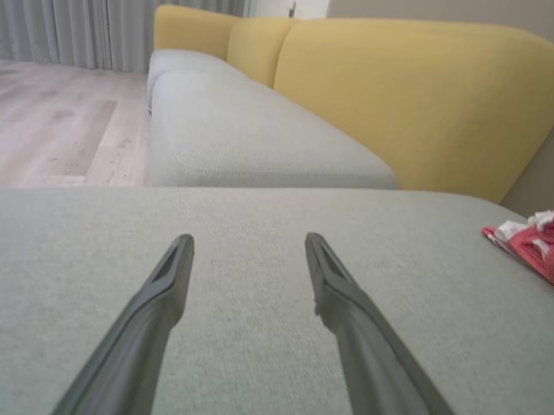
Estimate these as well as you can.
(1) Which sits in front relative to the camera, the spot at (204,402) or the rounded mustard-yellow fabric backrest seen at (420,98)? Reply in plain English.
Solution: I'd say the spot at (204,402).
(2) Which sits in front relative to the camera, the spot at (464,90) or the spot at (526,338)? Reply in plain English.
Solution: I'd say the spot at (526,338).
(3) Which sits in front relative to the camera, the spot at (69,200) or the spot at (98,38)? Reply in plain English.
Solution: I'd say the spot at (69,200).
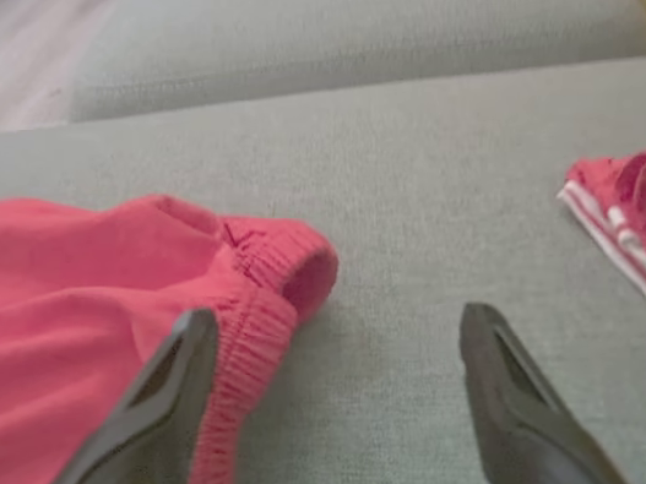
(4) Which sits in front relative to the camera, the spot at (265,0) or the gathered elastic waistband seen at (269,277)? Reply in plain English.
Solution: I'd say the gathered elastic waistband seen at (269,277).
(5) Which sits in front relative to the camera, the spot at (560,192) or the spot at (125,230)? Reply in plain English.
Solution: I'd say the spot at (125,230).
(6) Which sits in front relative to the camera, the spot at (216,333) or the spot at (1,185)? Reply in plain English.
Solution: I'd say the spot at (216,333).
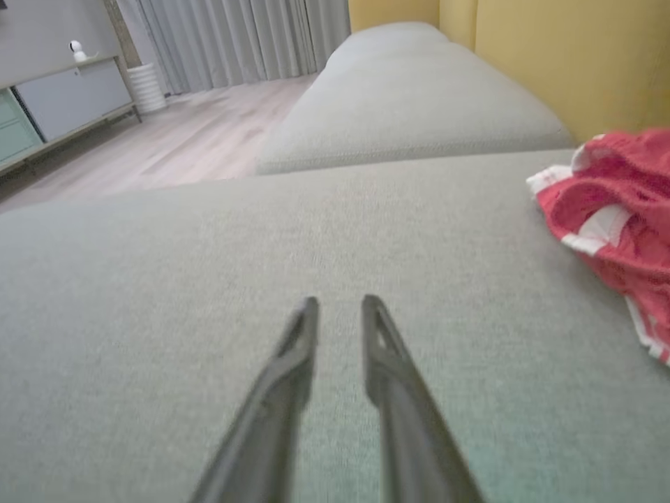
(7) Which sits in front relative to the camera, the spot at (246,279) or the garment seen at (669,237)? Reply in plain English.
Solution: I'd say the garment seen at (669,237).
(8) Which sits in front relative to the camera, the spot at (607,409) or the spot at (544,135)? Reply in plain English.
Solution: I'd say the spot at (607,409).
(9) Which sits in front relative to the camera, the spot at (627,128) or the spot at (141,246)? Reply in plain English.
Solution: I'd say the spot at (141,246).
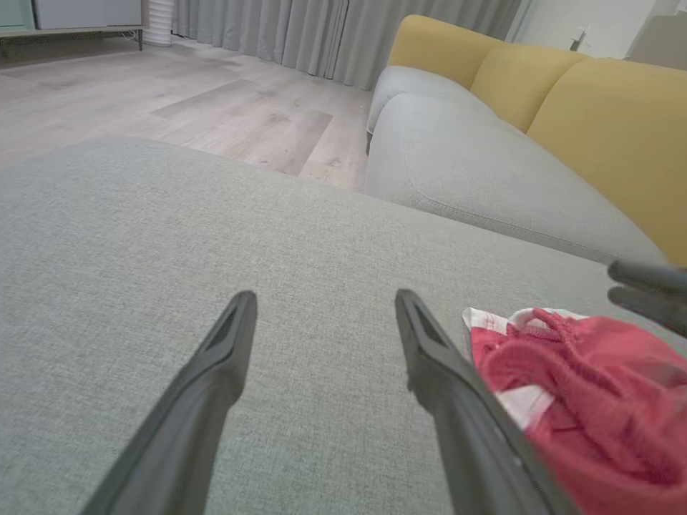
(10) Which sits in front relative to the camera, the spot at (486,133) or the spot at (24,440)? Reply in plain English.
Solution: I'd say the spot at (24,440).
(11) Which sits in front relative to the camera, the yellow-backed sofa seen at (654,143) or the spot at (325,84)? Reply in plain English.
Solution: I'd say the yellow-backed sofa seen at (654,143).
(12) Which sits in front relative to the camera, the spot at (8,74) or the spot at (480,60)? Reply in plain English.
Solution: I'd say the spot at (8,74).
